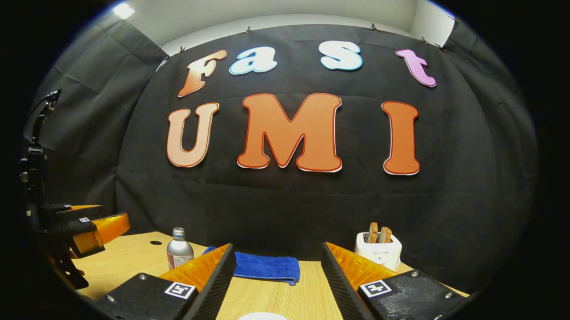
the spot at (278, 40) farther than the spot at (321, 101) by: 12.8cm.
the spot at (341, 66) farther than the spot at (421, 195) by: 13.3cm.
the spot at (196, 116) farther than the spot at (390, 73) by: 15.0cm.
